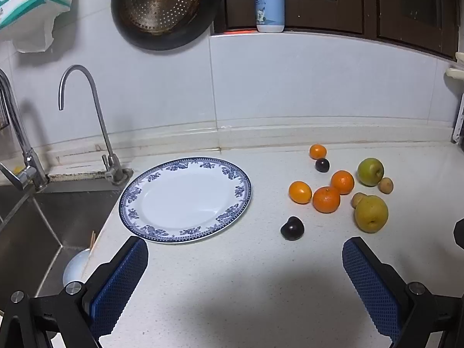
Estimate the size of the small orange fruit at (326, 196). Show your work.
Physical span ≈ 3.8 cm
Opposite edges: (326, 186), (326, 213)
Span in the image = 213 − 186 = 27 px
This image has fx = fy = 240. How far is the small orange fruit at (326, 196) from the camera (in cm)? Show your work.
Depth = focal length × physical span / span in the image = 240 × 3.8 / 27 = 33.8 cm
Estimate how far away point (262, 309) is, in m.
0.21
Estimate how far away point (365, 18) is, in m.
0.44
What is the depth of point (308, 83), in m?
0.47
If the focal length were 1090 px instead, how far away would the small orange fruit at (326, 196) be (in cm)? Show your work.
Depth = focal length × physical span / span in the image = 1090 × 3.8 / 27 = 153.4 cm
